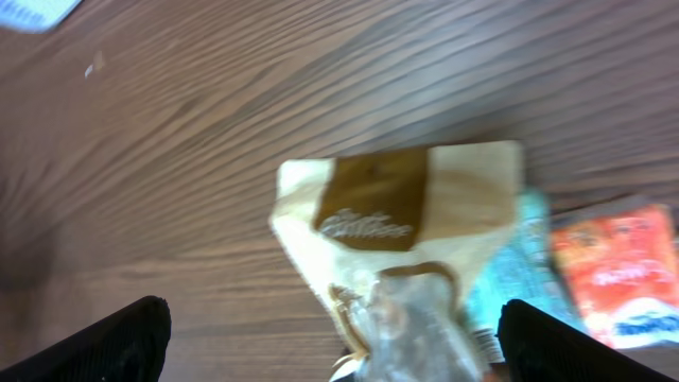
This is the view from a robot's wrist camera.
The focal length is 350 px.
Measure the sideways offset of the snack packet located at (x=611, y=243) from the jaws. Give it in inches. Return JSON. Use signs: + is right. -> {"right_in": 5}
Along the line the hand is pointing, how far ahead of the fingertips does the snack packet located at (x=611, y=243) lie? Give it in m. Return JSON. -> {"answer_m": 0.08}
